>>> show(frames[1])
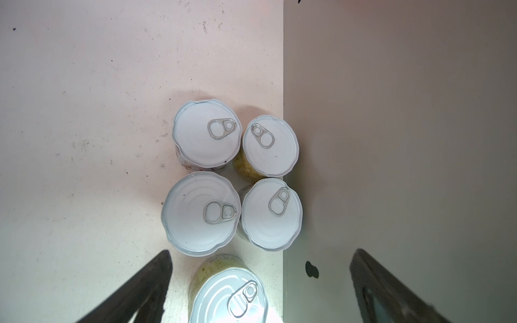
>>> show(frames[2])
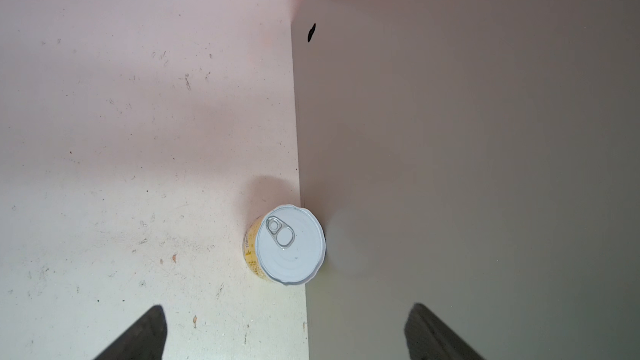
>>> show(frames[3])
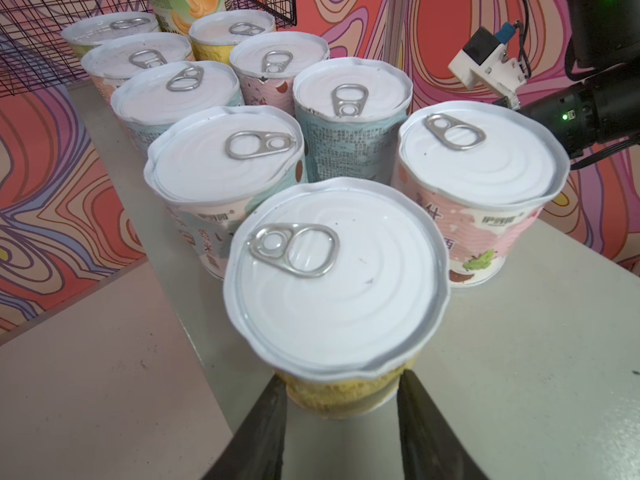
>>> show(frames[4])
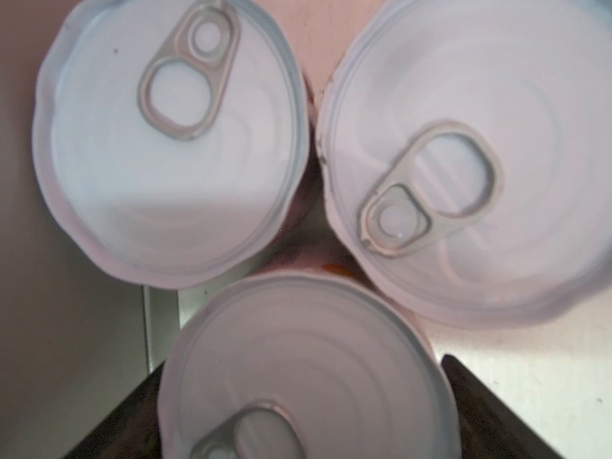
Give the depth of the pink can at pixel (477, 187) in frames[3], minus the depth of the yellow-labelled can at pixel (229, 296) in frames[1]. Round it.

-0.06 meters

